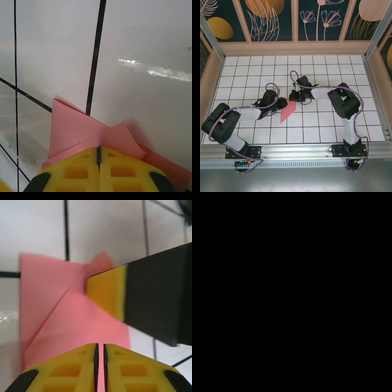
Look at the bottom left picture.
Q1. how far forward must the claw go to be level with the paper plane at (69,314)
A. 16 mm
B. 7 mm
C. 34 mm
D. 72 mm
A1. C. 34 mm

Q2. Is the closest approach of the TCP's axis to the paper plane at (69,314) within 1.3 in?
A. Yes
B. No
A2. A. Yes

